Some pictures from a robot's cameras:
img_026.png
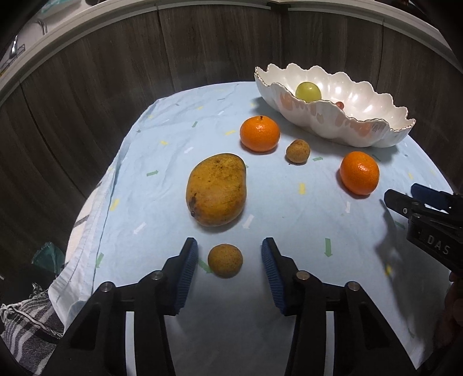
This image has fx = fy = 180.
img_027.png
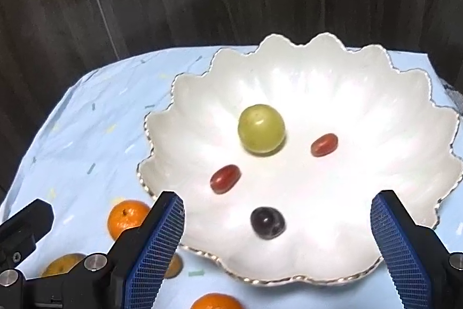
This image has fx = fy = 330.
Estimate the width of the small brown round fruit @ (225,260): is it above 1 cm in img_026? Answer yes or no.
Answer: yes
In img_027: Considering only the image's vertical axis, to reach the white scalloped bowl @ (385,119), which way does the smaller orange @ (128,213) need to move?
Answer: up
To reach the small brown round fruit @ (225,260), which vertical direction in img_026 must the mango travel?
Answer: down
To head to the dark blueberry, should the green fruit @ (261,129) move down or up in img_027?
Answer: down
